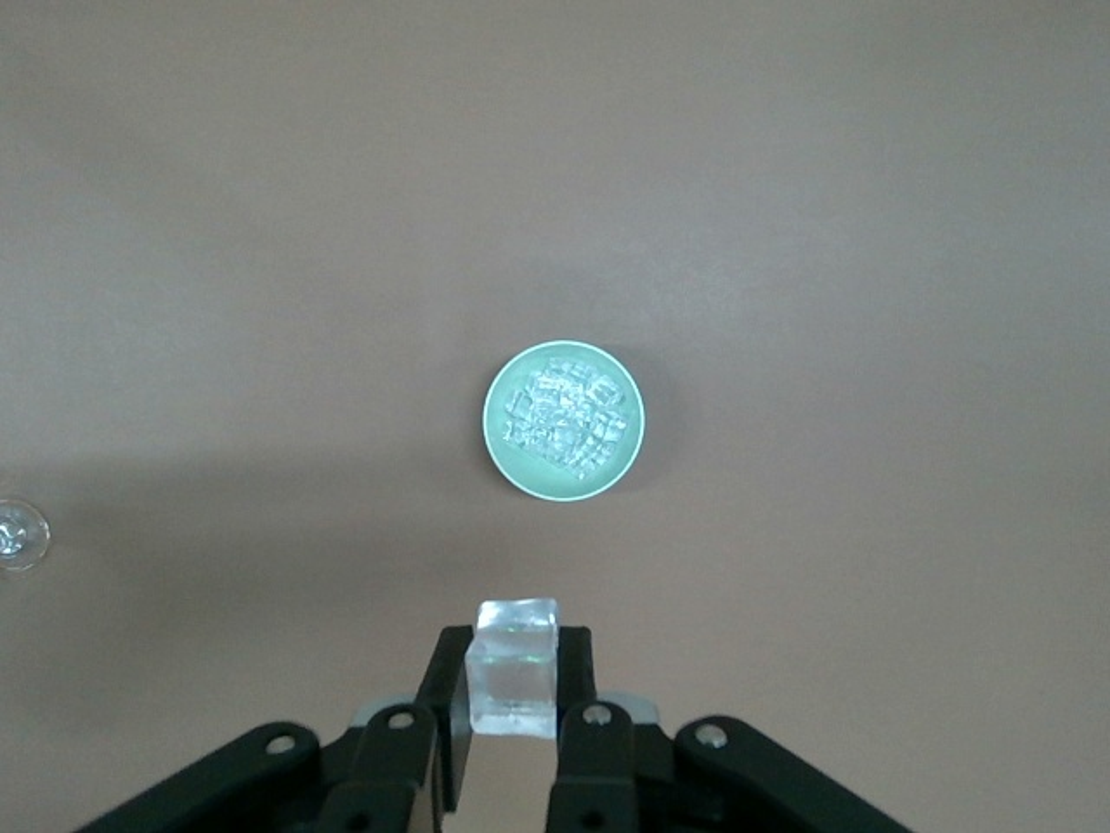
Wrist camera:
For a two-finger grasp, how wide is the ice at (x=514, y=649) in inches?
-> 0.7 in
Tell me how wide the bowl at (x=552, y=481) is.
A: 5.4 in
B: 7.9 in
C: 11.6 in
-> A
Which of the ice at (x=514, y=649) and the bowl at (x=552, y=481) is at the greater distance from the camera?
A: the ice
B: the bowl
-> B
